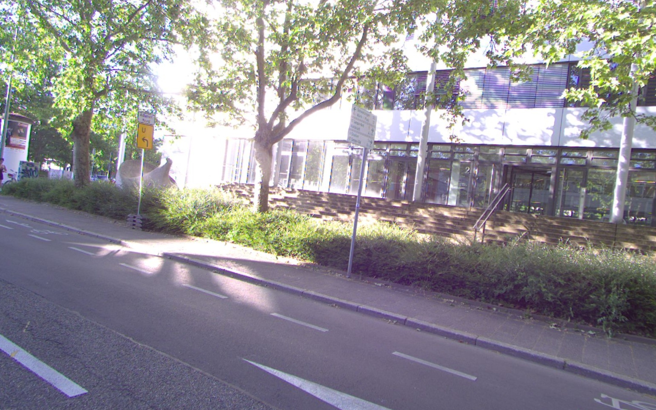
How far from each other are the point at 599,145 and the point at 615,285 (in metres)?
13.8

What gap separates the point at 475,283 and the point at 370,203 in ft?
35.6

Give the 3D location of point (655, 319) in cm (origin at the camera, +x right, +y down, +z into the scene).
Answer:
(512, 172, 631)

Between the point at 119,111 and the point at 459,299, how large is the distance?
19908 millimetres

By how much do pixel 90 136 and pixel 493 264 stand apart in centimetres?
1668

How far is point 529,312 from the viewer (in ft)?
23.9

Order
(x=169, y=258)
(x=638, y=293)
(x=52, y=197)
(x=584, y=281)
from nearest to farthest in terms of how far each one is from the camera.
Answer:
(x=638, y=293) < (x=584, y=281) < (x=169, y=258) < (x=52, y=197)

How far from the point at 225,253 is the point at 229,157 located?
2201 cm

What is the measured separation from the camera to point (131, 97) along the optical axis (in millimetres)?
23006

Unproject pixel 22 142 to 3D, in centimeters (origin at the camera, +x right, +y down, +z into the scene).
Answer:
(-1767, -349, 2549)

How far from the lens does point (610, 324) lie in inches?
259

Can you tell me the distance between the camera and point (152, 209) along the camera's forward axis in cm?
1359

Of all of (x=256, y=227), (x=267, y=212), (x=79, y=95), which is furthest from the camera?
(x=79, y=95)

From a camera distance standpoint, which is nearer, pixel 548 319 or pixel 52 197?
pixel 548 319

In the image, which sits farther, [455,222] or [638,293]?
[455,222]

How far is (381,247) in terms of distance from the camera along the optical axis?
376 inches

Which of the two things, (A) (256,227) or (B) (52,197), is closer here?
(A) (256,227)

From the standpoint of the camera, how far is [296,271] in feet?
30.8

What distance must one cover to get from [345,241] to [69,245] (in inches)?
244

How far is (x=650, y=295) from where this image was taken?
6.37 metres

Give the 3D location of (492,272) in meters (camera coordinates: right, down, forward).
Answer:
(3.23, 1.27, 8.09)

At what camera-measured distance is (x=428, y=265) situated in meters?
8.62

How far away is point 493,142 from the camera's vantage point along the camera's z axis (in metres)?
20.2
